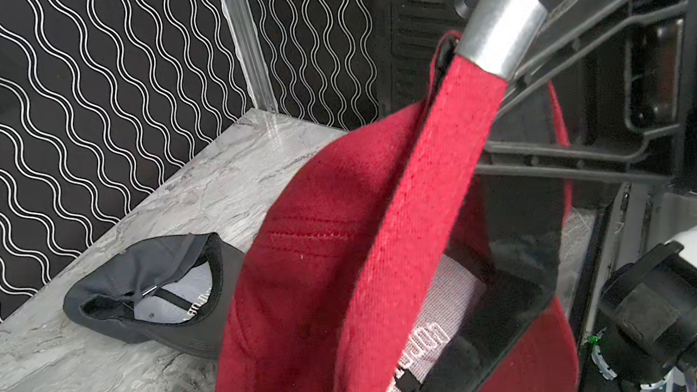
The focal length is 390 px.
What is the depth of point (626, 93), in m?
0.124
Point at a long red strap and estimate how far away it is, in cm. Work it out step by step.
Position in the image: (398, 270)
Opposite edges: (370, 250), (433, 275)
Span in the image = √((433 − 370)² + (275 − 250)²) = 68 px
Physical span ≈ 1.7 cm
Distance from the camera = focal length × physical span ÷ span in the image = 390 × 1.7 ÷ 68 = 9.8 cm
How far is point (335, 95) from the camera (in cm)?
81.1
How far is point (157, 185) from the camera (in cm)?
75.6
